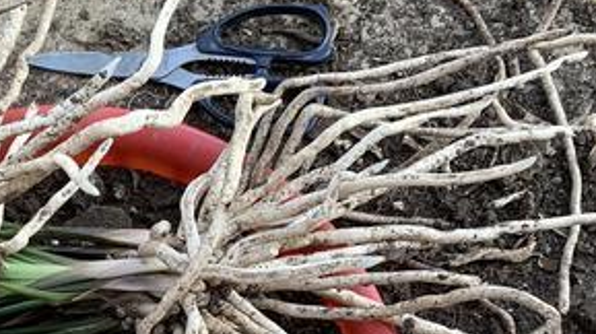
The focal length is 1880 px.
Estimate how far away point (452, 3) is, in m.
1.354
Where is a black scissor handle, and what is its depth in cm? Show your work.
Location: (265, 52)
Endpoints: (196, 40), (333, 31)
Apparent span = sqrt((333 - 196)^2 + (40 - 31)^2) = 137 px
Real span: about 9.5 cm
Depth = focal length * real span / apparent span = 1880 * 9.5 / 137 = 130.4 cm
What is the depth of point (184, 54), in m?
1.305
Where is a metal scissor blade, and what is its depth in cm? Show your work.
Location: (89, 62)
Endpoints: (27, 60), (141, 62)
Apparent span = sqrt((141 - 27)^2 + (62 - 60)^2) = 114 px
Real span: about 8.0 cm
Depth = focal length * real span / apparent span = 1880 * 8.0 / 114 = 131.9 cm
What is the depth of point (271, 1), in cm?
134.8
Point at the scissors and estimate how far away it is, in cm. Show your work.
Location: (209, 52)
Endpoints: (34, 67), (333, 38)
Apparent span = sqrt((333 - 34)^2 + (67 - 38)^2) = 300 px
Real span: about 20.9 cm
Depth = focal length * real span / apparent span = 1880 * 20.9 / 300 = 131.0 cm
